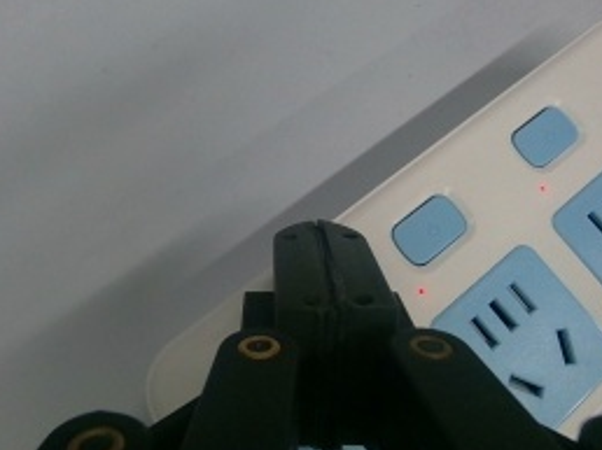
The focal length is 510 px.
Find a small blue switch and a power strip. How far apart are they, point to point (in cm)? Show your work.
Small blue switch: at (544, 136), depth ≈ 12.9 cm
Power strip: at (561, 227), depth ≈ 12.3 cm
Gap in the image plane ≈ 2.3 cm
Depth gap = 12.9 − 12.3 = 0.6 cm
Distance = √(gap in the image plane² + depth gap²) = √(2.3² + 0.6²) = 2.4 cm
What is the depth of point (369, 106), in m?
0.158
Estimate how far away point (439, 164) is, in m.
0.124
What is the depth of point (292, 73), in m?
0.159
